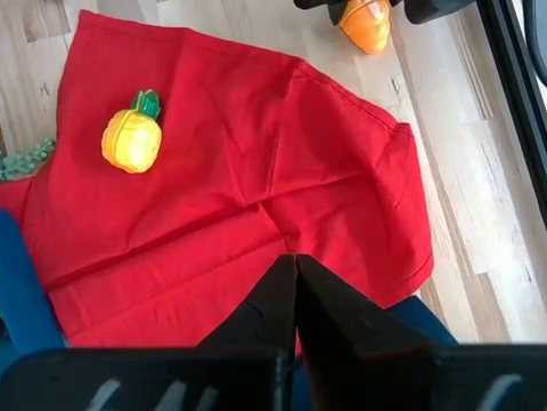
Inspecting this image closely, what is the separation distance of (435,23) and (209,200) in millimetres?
293

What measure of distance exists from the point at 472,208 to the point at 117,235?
349 mm

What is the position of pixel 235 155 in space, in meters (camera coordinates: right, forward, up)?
(-0.036, 0.350, 0.047)

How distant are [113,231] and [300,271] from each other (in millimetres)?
300

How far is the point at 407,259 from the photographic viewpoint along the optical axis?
34.3 cm

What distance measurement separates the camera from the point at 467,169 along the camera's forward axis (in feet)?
1.231

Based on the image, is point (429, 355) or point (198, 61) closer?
point (429, 355)

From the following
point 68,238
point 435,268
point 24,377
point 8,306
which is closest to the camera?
point 24,377

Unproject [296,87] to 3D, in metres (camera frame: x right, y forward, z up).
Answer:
(0.023, 0.359, 0.115)

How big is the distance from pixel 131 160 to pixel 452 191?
0.309 meters

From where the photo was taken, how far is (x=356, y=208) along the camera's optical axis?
0.360 meters

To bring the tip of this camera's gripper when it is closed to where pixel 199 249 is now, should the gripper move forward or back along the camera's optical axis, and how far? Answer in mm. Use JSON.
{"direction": "forward", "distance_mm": 238}

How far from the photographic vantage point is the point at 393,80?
1.232ft

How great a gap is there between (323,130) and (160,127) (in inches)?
6.21

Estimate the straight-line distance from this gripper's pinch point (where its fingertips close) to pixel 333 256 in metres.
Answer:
0.254

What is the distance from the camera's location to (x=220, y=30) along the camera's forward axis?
1.210 ft

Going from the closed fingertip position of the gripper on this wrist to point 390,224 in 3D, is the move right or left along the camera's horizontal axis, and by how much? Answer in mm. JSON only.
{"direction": "right", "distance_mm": 101}

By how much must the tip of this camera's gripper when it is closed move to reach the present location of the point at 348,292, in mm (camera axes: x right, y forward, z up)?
(8, -31, 0)

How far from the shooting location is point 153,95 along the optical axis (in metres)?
0.344

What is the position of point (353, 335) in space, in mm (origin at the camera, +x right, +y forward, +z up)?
(13, 61, -21)

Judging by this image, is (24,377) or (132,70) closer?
(24,377)

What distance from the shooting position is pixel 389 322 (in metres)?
0.066

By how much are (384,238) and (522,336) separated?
0.570ft

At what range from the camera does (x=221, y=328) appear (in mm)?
63

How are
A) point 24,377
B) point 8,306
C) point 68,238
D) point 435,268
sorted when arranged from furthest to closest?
1. point 435,268
2. point 68,238
3. point 8,306
4. point 24,377

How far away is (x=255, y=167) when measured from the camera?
0.351 meters

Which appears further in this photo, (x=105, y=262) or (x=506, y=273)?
(x=506, y=273)
